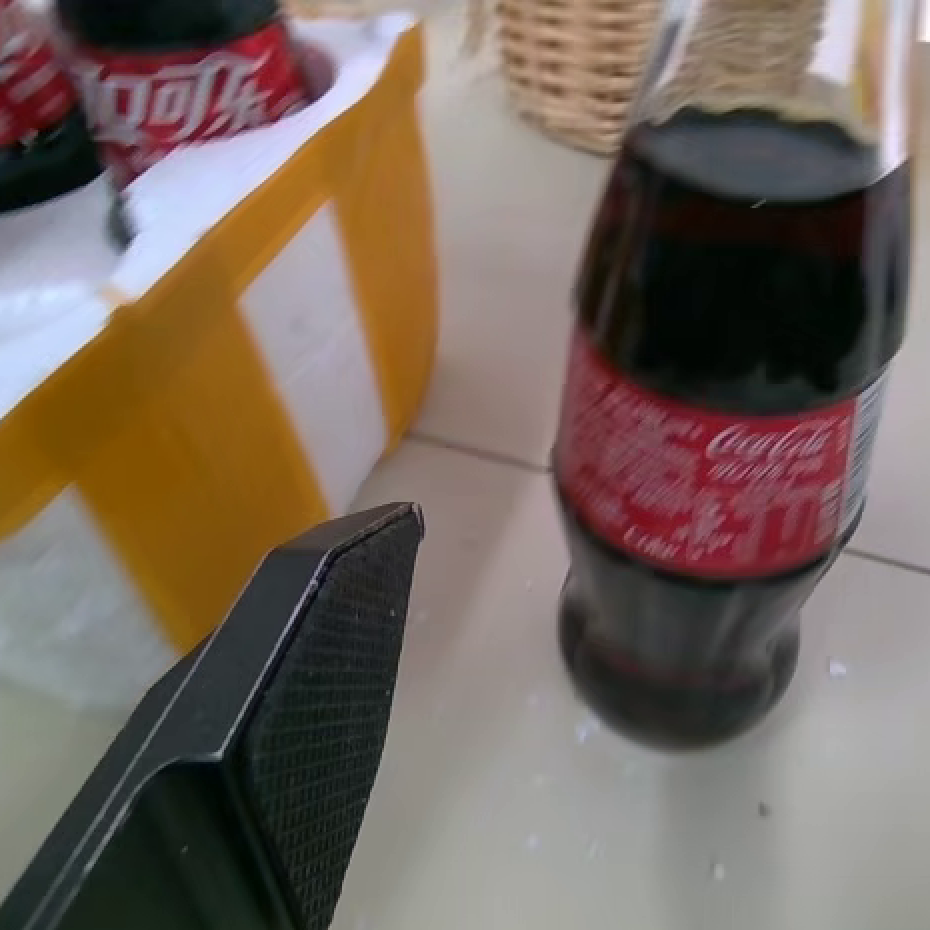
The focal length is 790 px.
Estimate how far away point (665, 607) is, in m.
0.14
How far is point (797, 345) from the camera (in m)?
0.11
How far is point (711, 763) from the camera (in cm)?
19.1
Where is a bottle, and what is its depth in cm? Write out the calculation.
Location: (723, 401)
Opposite edges: (570, 344), (884, 386)
Span in pixels = √((884 - 570)² + (386 - 344)²) = 317 px
Physical span ≈ 4.9 cm
Distance = focal length × physical span / span in pixels = 790 × 4.9 / 317 = 12.2 cm
